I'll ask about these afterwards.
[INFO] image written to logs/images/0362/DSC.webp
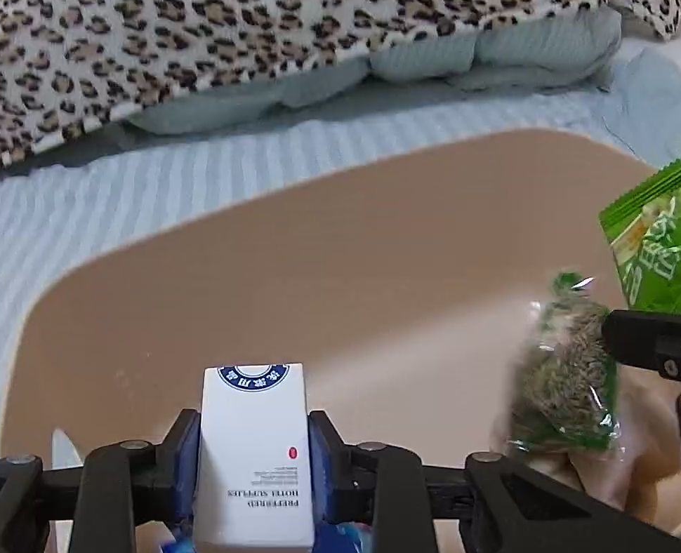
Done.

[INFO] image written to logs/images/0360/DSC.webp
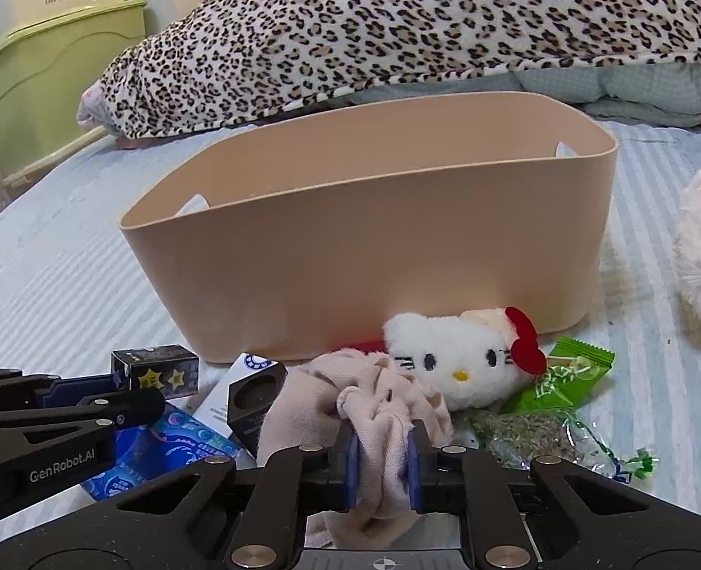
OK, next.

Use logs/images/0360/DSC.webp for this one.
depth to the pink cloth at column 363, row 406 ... 13 cm
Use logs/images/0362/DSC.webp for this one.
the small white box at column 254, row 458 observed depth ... 12 cm
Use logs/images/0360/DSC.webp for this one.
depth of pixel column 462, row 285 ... 22 cm
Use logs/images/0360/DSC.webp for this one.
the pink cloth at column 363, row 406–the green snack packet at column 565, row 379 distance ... 13 cm
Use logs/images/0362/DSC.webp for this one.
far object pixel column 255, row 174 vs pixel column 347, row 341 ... pixel column 255, row 174
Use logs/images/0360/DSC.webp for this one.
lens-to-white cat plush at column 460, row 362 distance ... 20 cm
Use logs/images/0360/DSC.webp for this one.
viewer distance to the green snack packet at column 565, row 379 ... 20 cm
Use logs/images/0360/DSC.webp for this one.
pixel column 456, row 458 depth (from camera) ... 9 cm
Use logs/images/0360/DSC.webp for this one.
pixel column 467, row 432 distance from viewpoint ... 20 cm
